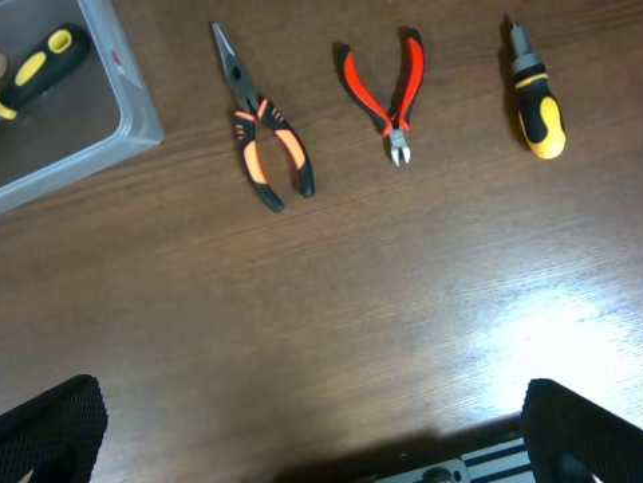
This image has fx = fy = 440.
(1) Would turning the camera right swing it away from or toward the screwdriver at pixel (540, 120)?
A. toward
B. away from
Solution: A. toward
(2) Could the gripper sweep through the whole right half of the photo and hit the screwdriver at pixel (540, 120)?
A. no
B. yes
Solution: B. yes
